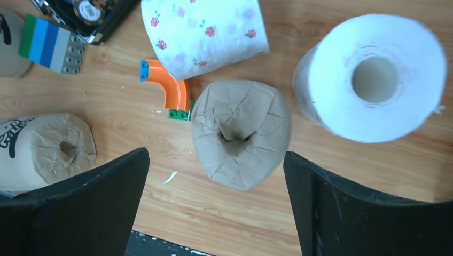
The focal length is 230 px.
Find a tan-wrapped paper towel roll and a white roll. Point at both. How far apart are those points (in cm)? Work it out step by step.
Tan-wrapped paper towel roll: pixel (241, 114), depth ≈ 21.2 cm
White roll: pixel (370, 77), depth ≈ 20.3 cm
Gap across the image ≈ 12.0 cm
Depth gap = 21.2 − 20.3 = 0.9 cm
Straight-line distance = √(gap across the image² + depth gap²) = √(12.0² + 0.9²) = 12.0 cm
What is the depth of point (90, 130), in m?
0.373
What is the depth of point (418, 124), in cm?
19.3
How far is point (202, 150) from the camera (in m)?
0.229
